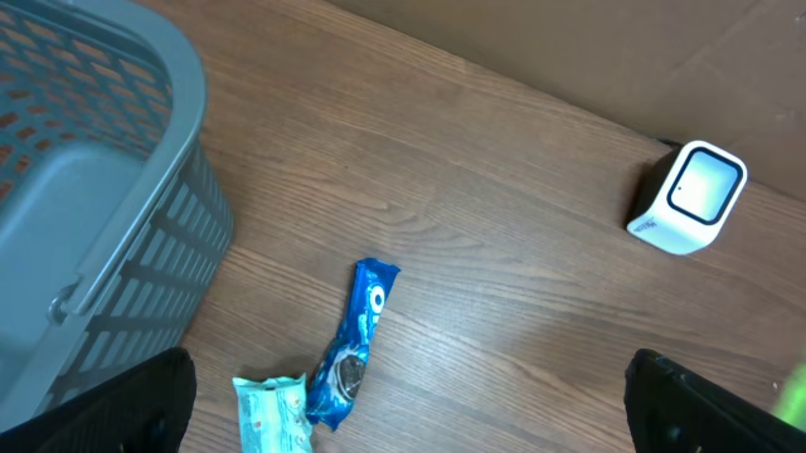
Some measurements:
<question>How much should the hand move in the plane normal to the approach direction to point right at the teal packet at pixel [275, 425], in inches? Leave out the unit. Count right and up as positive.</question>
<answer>-5.2, -11.3</answer>
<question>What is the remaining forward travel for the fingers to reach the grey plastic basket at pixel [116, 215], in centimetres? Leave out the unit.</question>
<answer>12.5</answer>
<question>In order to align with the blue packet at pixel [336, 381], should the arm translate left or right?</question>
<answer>left</answer>
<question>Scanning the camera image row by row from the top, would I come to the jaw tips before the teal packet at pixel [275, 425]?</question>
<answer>yes</answer>
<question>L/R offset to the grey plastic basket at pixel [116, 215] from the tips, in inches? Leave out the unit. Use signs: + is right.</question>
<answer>-6.0</answer>
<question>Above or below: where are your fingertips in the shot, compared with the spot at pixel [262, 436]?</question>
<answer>above</answer>
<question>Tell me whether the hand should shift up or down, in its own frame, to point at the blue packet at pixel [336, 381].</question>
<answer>down</answer>
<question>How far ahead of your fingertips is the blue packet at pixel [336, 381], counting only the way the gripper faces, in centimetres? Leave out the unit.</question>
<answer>24.3</answer>
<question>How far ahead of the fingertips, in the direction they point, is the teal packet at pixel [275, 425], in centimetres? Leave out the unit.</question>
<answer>20.8</answer>
